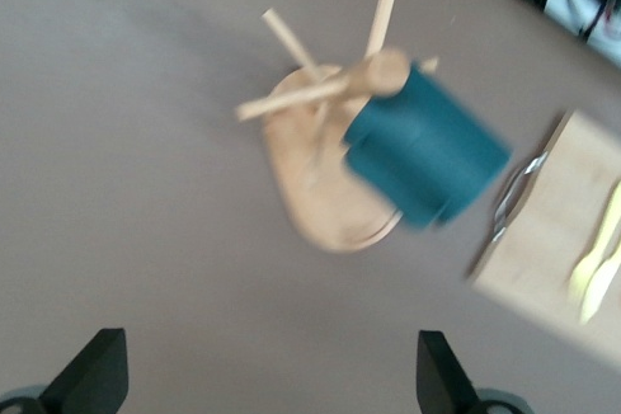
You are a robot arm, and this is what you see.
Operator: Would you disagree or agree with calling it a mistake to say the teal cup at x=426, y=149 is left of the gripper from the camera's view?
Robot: Agree.
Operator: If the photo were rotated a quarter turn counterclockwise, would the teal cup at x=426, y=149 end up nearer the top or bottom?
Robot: Top.
